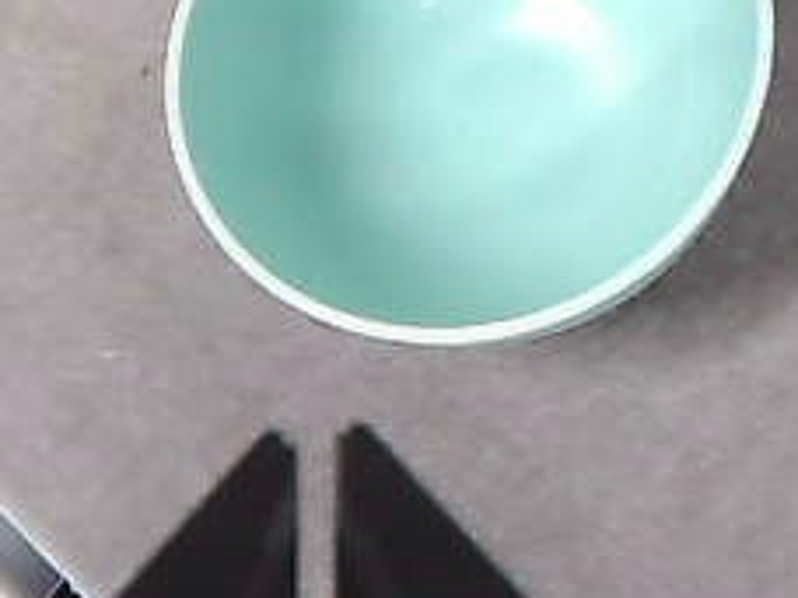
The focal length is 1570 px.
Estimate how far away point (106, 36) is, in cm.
39.9
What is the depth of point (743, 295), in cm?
32.7
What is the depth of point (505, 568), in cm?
32.1
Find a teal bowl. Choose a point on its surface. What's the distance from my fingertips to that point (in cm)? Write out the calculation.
Where the fingertips would meet: pixel (320, 482), depth ~ 12.3 cm
Teal bowl: pixel (470, 57), depth ~ 36.1 cm
Forward = object depth - fingertip depth = 36.1 - 12.3 = 23.8 cm
Right of the fingertips ~ 3.6 cm
Down from the fingertips ~ -4.0 cm
Distance = sqrt(forward**2 + right**2 + down**2) = sqrt(23.8**2 + 3.6**2 + (-4.0)**2) = 24.4 cm
